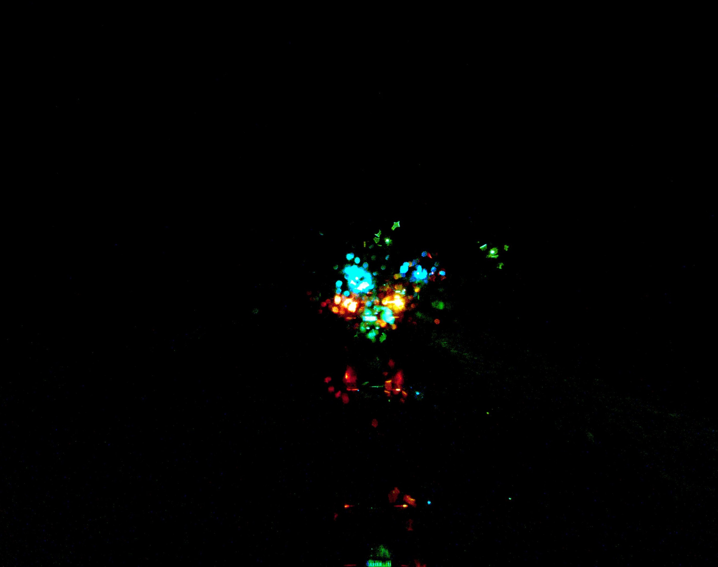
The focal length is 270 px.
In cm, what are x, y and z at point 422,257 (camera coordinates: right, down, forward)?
(548, -226, 2535)

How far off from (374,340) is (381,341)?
0.21 meters

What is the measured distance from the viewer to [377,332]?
729 centimetres

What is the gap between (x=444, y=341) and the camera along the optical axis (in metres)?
6.68

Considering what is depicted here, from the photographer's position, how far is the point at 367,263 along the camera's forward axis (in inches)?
1923

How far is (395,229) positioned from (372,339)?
44.8 meters

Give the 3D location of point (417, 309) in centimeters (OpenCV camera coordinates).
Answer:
(296, 152, 1485)

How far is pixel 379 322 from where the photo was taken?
24.0 feet

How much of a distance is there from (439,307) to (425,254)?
41.2 feet

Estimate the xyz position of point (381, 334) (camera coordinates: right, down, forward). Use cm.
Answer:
(52, 154, 789)

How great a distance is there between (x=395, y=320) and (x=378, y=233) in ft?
142

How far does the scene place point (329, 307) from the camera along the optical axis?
19460mm

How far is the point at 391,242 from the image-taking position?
158ft

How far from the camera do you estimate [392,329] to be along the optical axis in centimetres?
732

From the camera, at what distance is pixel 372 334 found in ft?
23.9

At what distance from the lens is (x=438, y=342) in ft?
21.6
